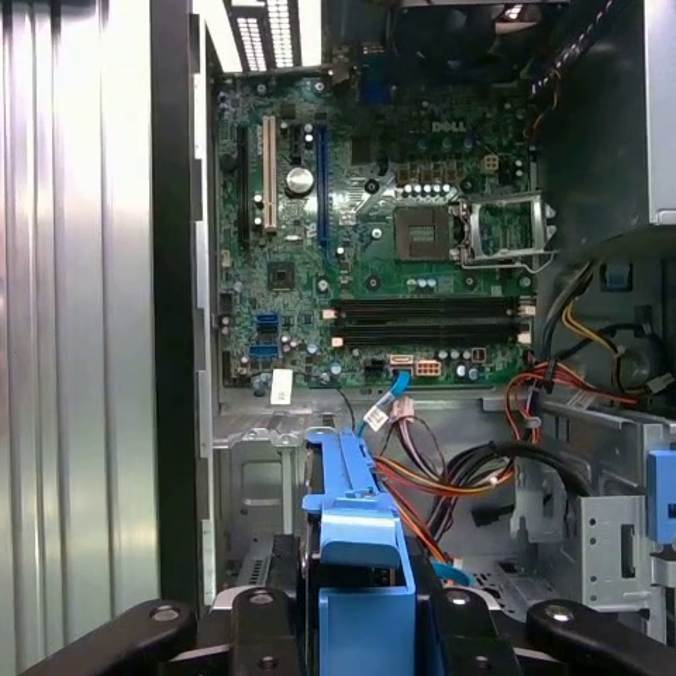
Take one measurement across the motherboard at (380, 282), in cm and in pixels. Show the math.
Physical size ≈ 21.8 cm
Edges: (380, 102), (380, 382)
Size in the image = 382 - 102 = 280 px
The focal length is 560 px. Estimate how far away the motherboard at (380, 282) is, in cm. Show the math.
Distance = focal length * physical size / size in the image = 560 * 21.8 / 280 = 43.6 cm
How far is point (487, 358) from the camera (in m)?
0.43
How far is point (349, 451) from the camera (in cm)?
19.4
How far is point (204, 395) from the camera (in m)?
0.28
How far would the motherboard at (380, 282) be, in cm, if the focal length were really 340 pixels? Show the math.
Distance = focal length * physical size / size in the image = 340 * 21.8 / 280 = 26.5 cm
